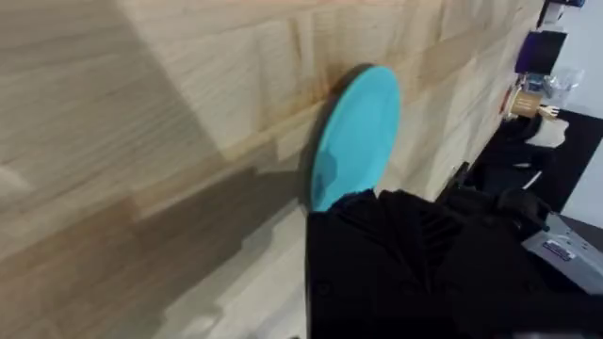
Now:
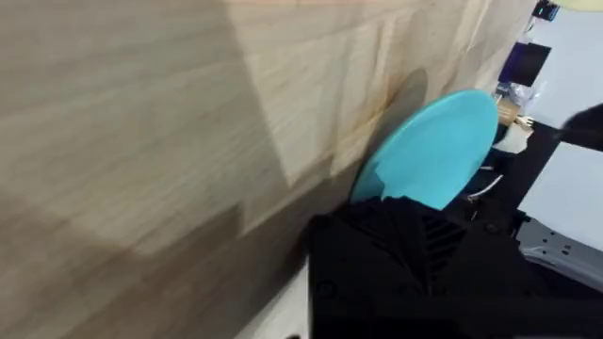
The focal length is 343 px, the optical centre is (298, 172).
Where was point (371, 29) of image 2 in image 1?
[283, 25]
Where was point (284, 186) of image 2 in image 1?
[219, 158]
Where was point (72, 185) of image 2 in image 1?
[12, 133]
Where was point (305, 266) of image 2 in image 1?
[274, 240]
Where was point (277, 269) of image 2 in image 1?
[236, 236]
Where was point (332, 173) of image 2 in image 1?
[279, 151]
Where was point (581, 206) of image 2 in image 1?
out of view
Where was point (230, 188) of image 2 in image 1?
[156, 152]
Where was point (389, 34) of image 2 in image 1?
[309, 28]
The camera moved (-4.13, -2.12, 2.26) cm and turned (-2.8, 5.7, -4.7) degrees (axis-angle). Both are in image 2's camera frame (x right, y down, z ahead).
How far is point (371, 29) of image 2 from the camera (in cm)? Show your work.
In image 1: (283, 25)
Lens distortion: small
Corrected for the turn = (283, 25) rotated by (2.8, -5.7, 4.7) degrees = (261, 1)
Parallax in x = 261 - 371 = -110 px
Pixels from centre = 261 - 298 = -37 px
Depth = (focal length × move right - pixels from centre × move ahead) / parallax = (343 × (-4.13) - (-37) × 2.26) / (-110) = (-1416.59 - (-83.62)) / (-110) = -1332.97 / (-110) = 12.1 cm
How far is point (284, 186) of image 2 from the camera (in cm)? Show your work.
In image 1: (219, 158)
Lens distortion: small
Corrected for the turn = (219, 158) rotated by (2.8, -5.7, 4.7) degrees = (184, 132)
Parallax in x = 184 - 284 = -100 px
Pixels from centre = 184 - 298 = -114 px
Depth = (focal length × move right - pixels from centre × move ahead) / parallax = (343 × (-4.13) - (-114) × 2.26) / (-100) = (-1416.59 - (-257.64)) / (-100) = -1158.95 / (-100) = 11.6 cm
